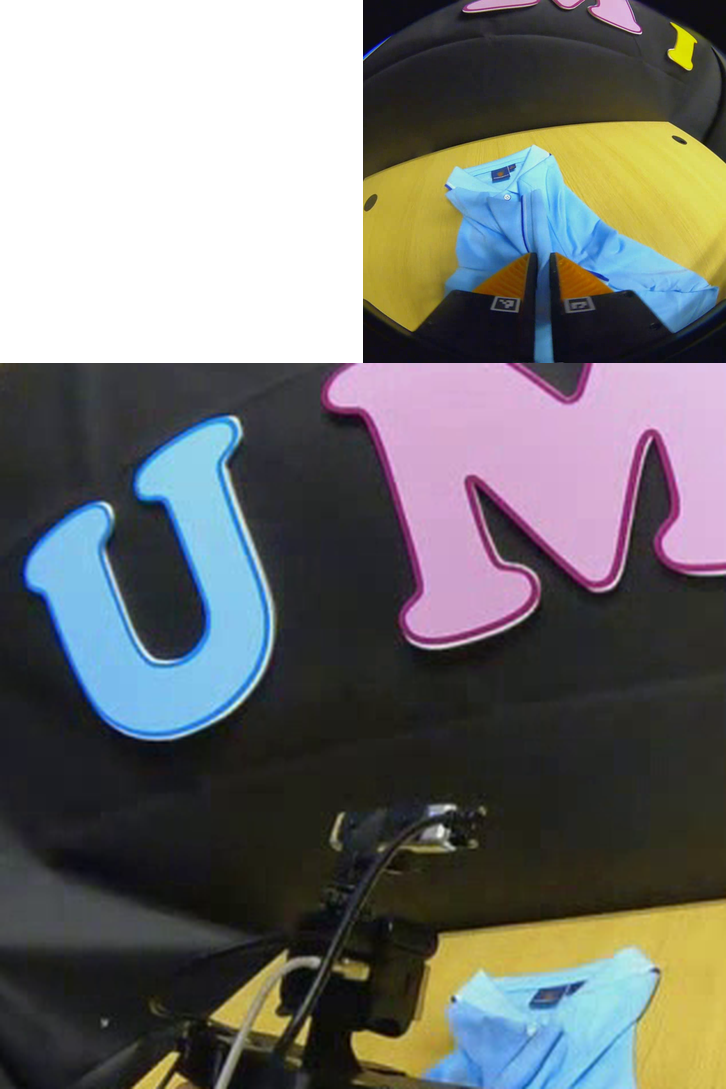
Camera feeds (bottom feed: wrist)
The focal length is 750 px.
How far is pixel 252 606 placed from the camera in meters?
0.67

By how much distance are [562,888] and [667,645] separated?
28.6 cm

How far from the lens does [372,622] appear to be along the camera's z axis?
0.63m

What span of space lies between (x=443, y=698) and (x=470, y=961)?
287 mm

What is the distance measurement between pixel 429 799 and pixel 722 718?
280 millimetres

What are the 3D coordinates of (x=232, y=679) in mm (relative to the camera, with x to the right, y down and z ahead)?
(-130, -53, 709)

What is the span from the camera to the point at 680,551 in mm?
480

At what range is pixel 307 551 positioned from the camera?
63.0 cm

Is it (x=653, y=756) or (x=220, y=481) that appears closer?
(x=653, y=756)

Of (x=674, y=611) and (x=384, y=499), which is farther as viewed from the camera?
(x=384, y=499)

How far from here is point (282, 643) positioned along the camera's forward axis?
0.68 metres

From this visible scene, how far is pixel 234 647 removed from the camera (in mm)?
696

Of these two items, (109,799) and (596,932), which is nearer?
(596,932)

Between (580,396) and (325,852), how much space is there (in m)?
0.53

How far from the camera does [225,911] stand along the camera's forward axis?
0.87 m

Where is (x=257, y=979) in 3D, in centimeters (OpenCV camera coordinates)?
(-14.8, 33.4, 85.6)

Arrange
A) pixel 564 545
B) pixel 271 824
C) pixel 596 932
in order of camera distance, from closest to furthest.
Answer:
pixel 564 545 < pixel 596 932 < pixel 271 824

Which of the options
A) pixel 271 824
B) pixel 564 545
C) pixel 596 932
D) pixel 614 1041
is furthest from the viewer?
pixel 271 824

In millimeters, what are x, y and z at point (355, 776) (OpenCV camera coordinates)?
(-6, 53, 703)

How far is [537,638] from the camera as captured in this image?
0.56m

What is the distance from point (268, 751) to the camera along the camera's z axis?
0.74 meters

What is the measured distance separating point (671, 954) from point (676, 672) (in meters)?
0.26

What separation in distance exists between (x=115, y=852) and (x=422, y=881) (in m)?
0.42
